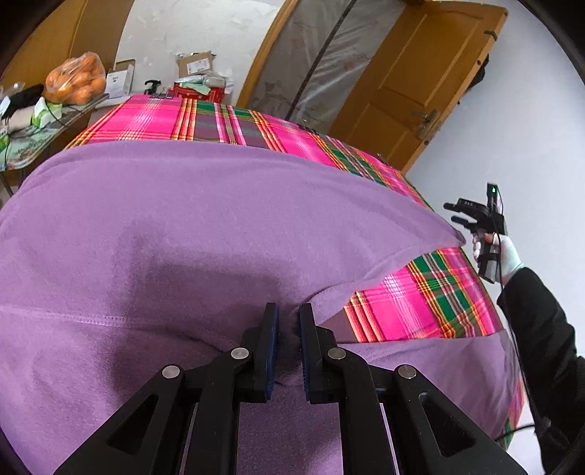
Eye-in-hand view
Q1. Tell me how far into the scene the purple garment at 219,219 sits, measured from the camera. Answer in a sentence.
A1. The distance between the lens and the purple garment at 219,219 is 16.3 centimetres.

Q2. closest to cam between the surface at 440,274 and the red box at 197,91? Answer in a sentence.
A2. The nearer to the camera, of the surface at 440,274 and the red box at 197,91, is the surface at 440,274.

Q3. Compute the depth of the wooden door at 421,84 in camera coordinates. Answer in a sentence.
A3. The distance between the lens and the wooden door at 421,84 is 81.6 centimetres.

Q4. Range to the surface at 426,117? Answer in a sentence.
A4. From the viewpoint of this photo, the surface at 426,117 is 79.6 centimetres away.

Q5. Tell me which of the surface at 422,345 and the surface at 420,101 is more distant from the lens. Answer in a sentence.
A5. Between the surface at 422,345 and the surface at 420,101, the more distant from the lens is the surface at 420,101.

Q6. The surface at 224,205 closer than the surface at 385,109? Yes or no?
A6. yes

